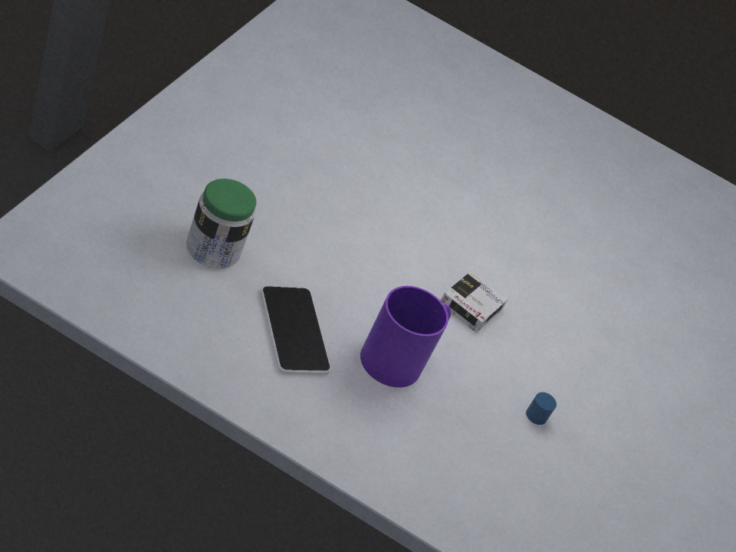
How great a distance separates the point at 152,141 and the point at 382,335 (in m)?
0.513

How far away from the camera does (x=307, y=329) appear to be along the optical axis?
1.774 m

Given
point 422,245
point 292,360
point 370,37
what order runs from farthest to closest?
point 370,37, point 422,245, point 292,360

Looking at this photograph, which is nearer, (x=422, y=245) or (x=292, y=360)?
(x=292, y=360)

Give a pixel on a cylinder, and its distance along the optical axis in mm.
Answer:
(541,408), 1777 mm

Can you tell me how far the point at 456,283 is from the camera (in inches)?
75.36

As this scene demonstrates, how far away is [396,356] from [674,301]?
599 millimetres

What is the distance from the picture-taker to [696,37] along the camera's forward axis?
4.745 metres

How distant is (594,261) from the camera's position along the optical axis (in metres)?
2.100

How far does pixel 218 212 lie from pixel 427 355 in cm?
34.4

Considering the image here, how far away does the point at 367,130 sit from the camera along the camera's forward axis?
2150 mm

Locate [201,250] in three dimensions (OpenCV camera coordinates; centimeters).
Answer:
(-23.4, -3.6, 178.5)

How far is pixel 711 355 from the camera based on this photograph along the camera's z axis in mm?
2028

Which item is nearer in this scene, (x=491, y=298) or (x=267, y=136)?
(x=491, y=298)

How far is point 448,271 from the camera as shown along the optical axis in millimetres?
1966

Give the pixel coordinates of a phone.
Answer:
(295, 330)

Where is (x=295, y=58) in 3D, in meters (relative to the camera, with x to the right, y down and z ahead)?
(-0.127, -0.380, 2.228)

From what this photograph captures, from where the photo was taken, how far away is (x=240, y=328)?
5.728 feet

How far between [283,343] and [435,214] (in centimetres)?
42.8
